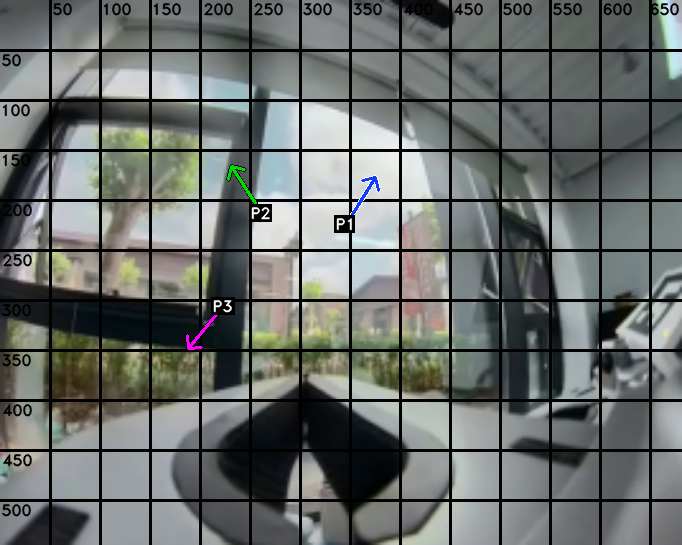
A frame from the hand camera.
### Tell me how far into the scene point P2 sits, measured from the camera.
Roughly 697 millimeters

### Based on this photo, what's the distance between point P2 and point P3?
Roughly 610 millimeters

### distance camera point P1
Roughly 1049 millimeters

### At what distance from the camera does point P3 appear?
Roughly 542 millimeters

